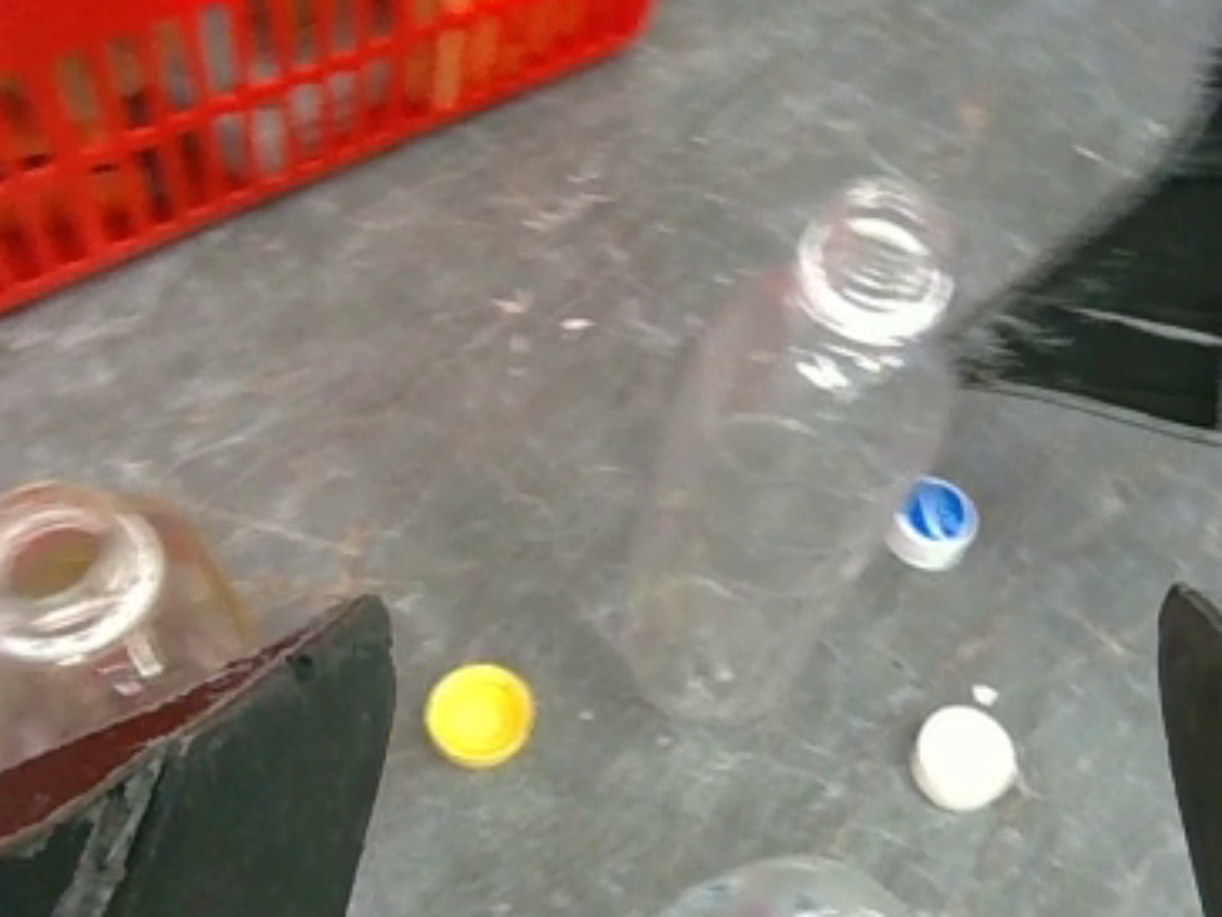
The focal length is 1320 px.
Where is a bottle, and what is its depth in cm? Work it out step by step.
Pixel: (814, 408)
Edge pixels: (684, 384), (892, 513)
Apparent size = sqrt((892 - 684)^2 + (513 - 384)^2) = 245 px
Physical size: about 6.0 cm
Depth = focal length * physical size / apparent size = 1320 * 6.0 / 245 = 32.3 cm
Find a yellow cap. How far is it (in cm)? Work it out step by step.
Pixel: (478, 713)
Edge pixels: (428, 717), (532, 717)
Apparent size = 532 - 428 = 104 px
Physical size: about 3.1 cm
Depth = focal length * physical size / apparent size = 1320 * 3.1 / 104 = 39.3 cm
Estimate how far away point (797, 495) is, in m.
0.31
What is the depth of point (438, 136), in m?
0.54
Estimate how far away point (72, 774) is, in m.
0.10
